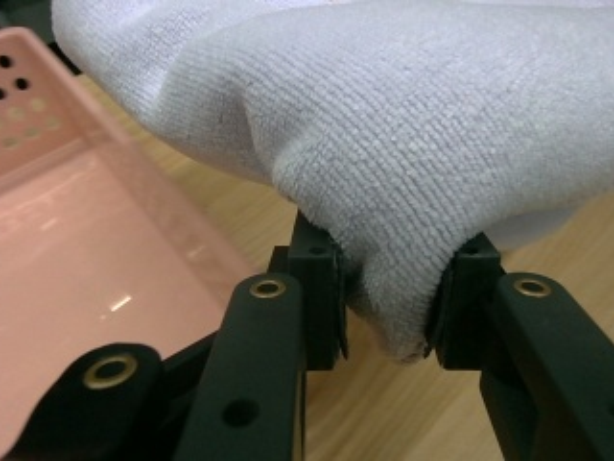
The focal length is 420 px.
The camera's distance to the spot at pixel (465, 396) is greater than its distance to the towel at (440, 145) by 9.8 cm.
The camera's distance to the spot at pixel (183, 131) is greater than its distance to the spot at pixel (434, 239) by 2.7 cm.
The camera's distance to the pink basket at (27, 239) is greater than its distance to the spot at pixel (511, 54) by 20.2 cm.
